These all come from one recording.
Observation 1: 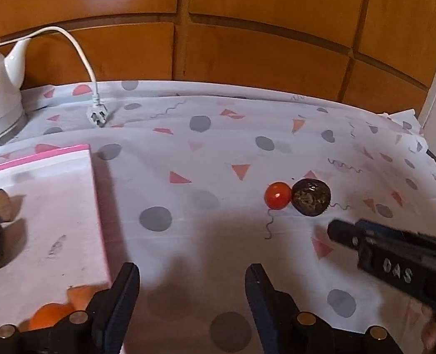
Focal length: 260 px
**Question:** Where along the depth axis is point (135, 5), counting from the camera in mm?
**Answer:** 351 mm.

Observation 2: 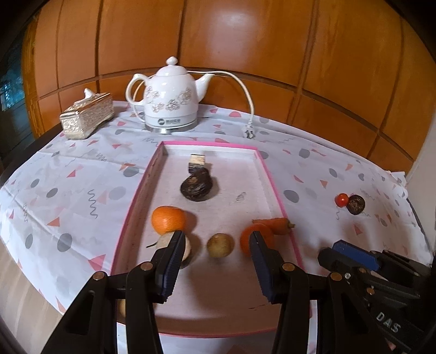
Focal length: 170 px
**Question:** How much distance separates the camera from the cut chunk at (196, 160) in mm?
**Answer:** Somewhere near 259 mm.

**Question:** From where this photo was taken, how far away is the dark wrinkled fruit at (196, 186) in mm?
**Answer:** The dark wrinkled fruit at (196, 186) sits about 217 mm away.

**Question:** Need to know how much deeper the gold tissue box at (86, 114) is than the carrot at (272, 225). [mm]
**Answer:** The gap is 155 mm.

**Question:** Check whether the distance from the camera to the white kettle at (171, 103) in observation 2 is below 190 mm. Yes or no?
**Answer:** No

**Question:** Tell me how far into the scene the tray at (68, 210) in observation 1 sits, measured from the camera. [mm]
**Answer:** Close to 213 mm.

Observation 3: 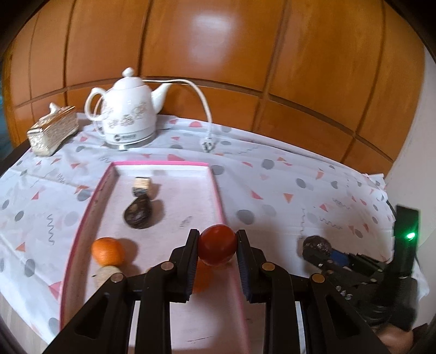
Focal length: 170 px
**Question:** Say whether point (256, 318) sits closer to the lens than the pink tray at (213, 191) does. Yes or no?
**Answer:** Yes

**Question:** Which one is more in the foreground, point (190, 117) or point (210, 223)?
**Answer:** It looks like point (210, 223) is nearer.

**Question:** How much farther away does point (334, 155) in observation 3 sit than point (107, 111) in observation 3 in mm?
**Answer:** 212 mm, approximately.

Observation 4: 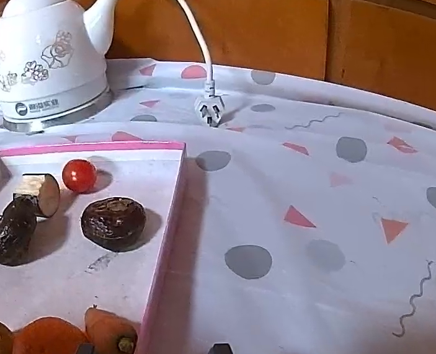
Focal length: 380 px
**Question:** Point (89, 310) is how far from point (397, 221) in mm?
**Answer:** I get 245 mm.

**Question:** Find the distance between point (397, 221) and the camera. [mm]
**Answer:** Depth: 291 mm.

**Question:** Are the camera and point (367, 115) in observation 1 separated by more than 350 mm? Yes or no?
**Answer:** Yes

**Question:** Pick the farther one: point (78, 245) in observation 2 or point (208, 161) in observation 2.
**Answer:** My answer is point (208, 161) in observation 2.

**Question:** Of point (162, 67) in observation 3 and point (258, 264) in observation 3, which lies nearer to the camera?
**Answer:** Point (258, 264) in observation 3 is the nearer one.

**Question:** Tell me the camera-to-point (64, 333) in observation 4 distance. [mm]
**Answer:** About 149 mm from the camera.

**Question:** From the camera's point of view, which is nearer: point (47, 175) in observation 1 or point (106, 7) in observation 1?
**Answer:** Point (47, 175) in observation 1, it seems.

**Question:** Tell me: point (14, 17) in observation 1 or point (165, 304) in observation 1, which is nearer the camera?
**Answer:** It looks like point (165, 304) in observation 1 is nearer.

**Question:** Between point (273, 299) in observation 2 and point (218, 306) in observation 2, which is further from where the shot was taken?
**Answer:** Point (218, 306) in observation 2 is the more distant one.

